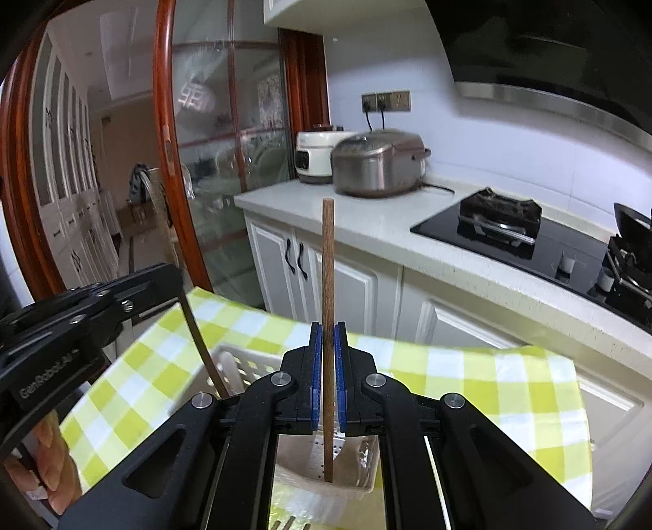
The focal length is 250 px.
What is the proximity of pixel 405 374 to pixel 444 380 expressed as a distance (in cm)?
5.9

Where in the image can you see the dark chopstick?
(200,343)

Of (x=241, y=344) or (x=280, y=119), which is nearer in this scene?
(x=241, y=344)

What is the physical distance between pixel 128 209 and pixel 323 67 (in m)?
4.94

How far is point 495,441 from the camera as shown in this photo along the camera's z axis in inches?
1.83

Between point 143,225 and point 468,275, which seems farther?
point 143,225

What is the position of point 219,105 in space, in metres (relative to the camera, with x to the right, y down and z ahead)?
(-0.506, -0.764, 0.909)

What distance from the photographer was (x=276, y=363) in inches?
7.50

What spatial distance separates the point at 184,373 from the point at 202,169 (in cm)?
96.0

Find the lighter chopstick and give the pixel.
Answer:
(327, 253)

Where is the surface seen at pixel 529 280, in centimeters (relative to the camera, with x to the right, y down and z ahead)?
(34.4, 1.9, 32.7)

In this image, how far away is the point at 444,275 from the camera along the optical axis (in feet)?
1.35

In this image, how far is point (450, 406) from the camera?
6.4 cm

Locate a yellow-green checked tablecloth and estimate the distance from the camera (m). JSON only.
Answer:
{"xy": [469, 379], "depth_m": 0.298}

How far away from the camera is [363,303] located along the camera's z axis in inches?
26.13

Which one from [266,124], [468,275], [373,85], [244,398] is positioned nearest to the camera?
[244,398]

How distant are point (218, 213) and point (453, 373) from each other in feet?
3.82

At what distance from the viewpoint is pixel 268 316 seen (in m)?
0.46

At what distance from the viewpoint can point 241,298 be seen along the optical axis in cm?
140.2

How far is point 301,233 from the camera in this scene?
74.8 cm

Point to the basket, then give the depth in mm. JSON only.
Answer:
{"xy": [245, 359], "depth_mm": 199}
